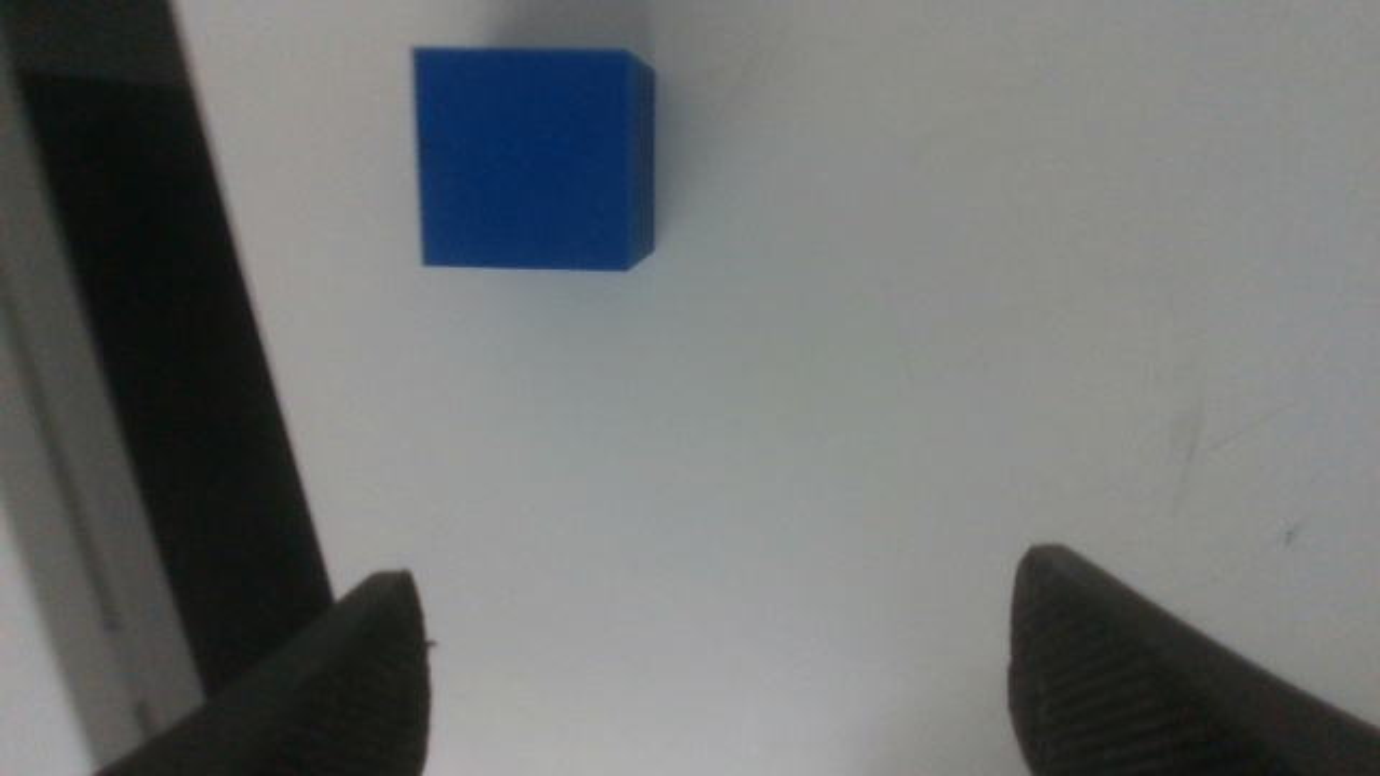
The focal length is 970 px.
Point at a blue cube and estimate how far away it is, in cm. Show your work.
Pixel: (531, 158)
Edges: (534, 48), (534, 268)
Apparent size = 268 - 48 = 220 px
True size ~ 4.8 cm
Depth = focal length * true size / apparent size = 970 * 4.8 / 220 = 21.2 cm
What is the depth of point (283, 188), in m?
0.277
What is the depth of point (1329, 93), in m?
0.247
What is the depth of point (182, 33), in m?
0.271
